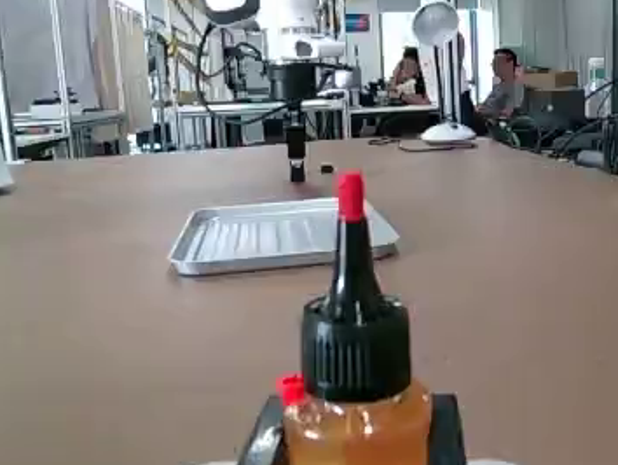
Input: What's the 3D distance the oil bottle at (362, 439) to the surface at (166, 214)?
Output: about 30.7 in
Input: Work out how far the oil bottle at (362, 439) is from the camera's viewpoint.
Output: about 4.9 in
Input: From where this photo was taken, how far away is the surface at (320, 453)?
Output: about 5.0 in
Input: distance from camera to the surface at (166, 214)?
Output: about 34.7 in
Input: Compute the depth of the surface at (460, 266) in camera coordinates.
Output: about 21.3 in
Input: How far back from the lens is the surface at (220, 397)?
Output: about 13.8 in
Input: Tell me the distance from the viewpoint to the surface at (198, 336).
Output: about 17.2 in
